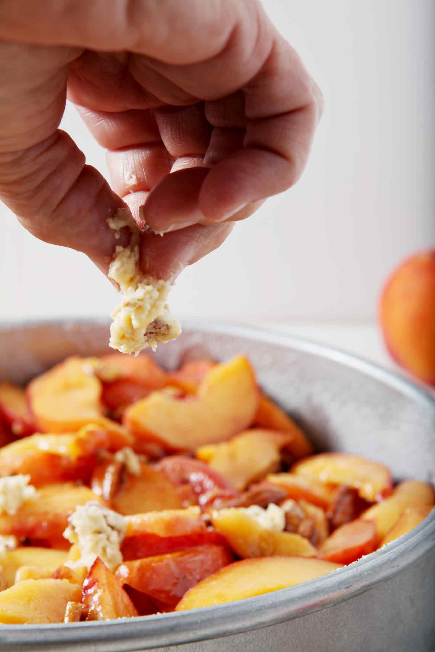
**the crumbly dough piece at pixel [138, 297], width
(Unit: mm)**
20 millimetres

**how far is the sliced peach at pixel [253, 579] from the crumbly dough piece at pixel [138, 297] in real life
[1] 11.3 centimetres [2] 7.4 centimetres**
1

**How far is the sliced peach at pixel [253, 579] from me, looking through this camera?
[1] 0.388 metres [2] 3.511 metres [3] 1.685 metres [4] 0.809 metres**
1

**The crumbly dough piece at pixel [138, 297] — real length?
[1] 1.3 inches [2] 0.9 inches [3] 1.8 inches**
3

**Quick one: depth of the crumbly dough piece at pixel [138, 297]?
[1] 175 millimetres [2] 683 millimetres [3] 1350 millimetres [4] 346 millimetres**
4

